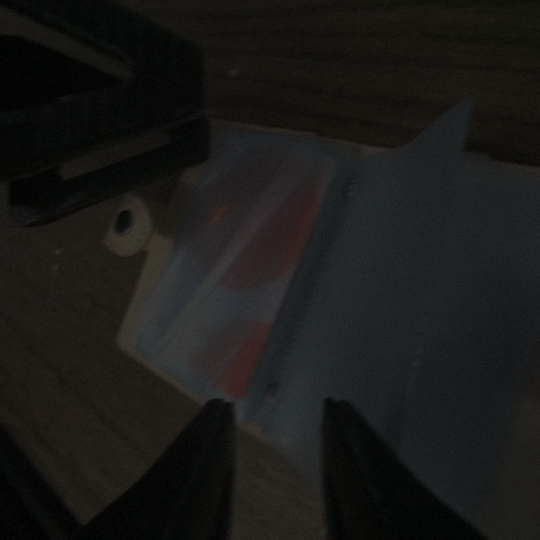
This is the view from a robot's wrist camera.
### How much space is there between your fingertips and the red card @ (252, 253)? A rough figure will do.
72 mm

